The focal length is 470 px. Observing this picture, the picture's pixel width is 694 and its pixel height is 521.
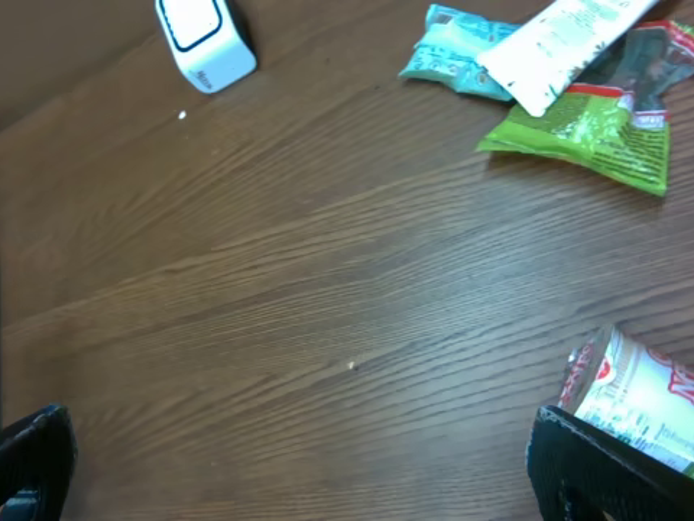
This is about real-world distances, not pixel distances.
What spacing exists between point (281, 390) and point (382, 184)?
0.792ft

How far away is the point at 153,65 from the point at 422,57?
0.423 metres

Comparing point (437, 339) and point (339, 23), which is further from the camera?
point (339, 23)

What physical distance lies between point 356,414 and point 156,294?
0.987 feet

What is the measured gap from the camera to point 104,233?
0.642m

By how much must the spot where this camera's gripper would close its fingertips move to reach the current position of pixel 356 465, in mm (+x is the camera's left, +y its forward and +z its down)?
(-18, 356, 161)

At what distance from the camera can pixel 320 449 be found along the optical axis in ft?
1.529

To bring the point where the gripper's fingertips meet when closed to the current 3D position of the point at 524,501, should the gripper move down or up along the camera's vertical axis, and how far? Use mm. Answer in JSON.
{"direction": "down", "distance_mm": 161}

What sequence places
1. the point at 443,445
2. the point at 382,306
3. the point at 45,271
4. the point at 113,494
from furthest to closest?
the point at 45,271 > the point at 113,494 > the point at 382,306 > the point at 443,445

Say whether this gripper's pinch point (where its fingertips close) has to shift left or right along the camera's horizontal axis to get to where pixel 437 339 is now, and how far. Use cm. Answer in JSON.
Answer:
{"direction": "right", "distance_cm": 9.2}

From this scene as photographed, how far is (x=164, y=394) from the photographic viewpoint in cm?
54.9

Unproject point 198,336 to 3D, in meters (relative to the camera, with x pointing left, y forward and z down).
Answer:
(0.177, 0.546, 0.091)

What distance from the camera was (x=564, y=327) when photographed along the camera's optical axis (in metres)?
0.410

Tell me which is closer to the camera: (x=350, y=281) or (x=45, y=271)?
(x=350, y=281)

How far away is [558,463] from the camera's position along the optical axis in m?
0.089

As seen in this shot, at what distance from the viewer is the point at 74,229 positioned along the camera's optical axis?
0.669 metres

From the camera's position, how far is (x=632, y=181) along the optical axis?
0.384 meters

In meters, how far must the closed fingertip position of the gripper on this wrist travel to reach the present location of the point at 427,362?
0.365

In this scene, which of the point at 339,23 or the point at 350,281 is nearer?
the point at 350,281

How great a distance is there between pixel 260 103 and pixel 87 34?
33.5 centimetres

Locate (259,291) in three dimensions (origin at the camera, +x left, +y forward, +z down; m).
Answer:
(0.100, 0.527, 0.035)

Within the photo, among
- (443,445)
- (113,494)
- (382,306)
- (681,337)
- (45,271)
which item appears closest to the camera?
(681,337)

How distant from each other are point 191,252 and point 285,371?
0.652 feet

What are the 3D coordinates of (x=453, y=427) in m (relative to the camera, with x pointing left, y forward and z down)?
(-0.093, 0.426, 0.148)

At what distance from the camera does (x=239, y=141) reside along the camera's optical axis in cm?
58.0

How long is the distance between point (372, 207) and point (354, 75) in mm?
160

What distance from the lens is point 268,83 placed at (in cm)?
58.1
